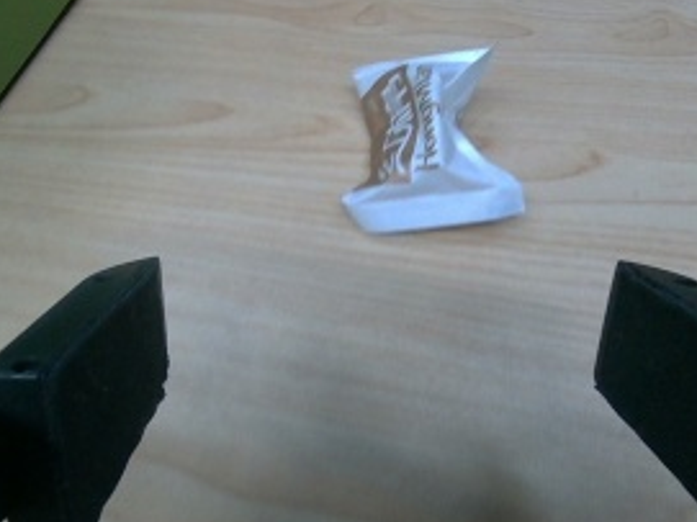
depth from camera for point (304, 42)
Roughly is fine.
201 mm.

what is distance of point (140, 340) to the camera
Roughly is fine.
82 mm.

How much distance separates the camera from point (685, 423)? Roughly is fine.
78 mm.

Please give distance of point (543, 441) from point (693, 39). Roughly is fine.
158 mm.

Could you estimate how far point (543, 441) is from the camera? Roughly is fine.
125 mm.

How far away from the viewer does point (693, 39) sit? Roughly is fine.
199 mm.

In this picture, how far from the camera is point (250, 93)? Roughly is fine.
187 mm.

